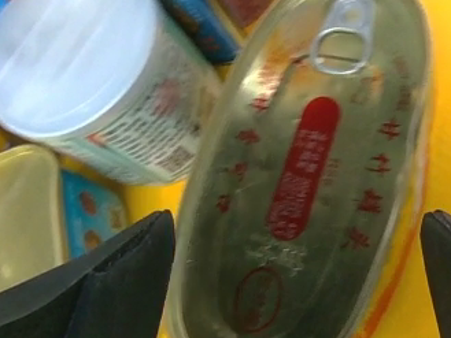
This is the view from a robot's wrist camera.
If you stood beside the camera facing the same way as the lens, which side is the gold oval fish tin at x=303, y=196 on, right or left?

Right.

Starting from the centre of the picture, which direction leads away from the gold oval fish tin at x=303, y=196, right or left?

Left.

